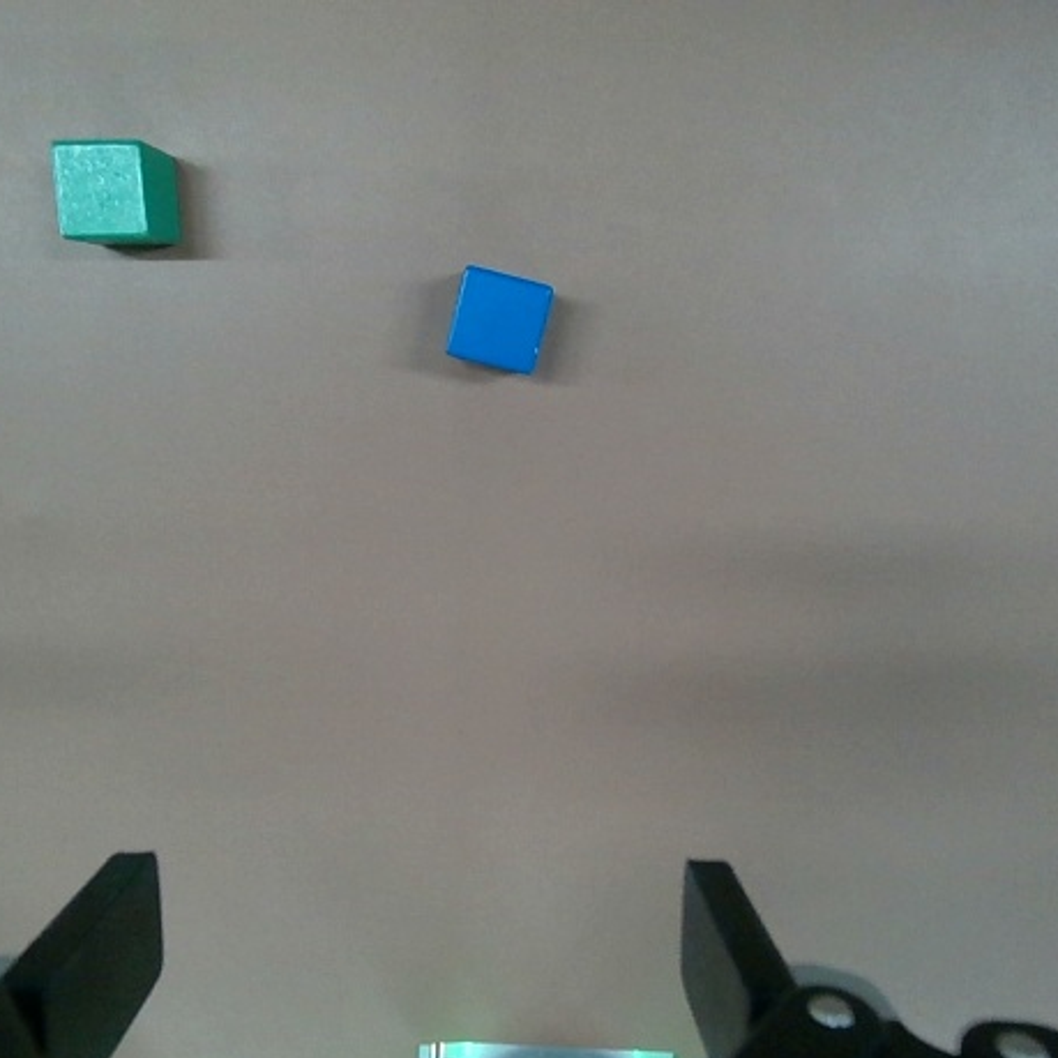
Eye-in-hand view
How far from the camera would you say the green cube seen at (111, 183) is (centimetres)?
47.2 cm
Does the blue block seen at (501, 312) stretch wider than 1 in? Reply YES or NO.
YES
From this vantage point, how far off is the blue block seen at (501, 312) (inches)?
19.3 in
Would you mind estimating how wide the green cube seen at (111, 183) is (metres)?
0.062 m
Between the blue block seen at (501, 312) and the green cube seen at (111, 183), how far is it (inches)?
8.6 in
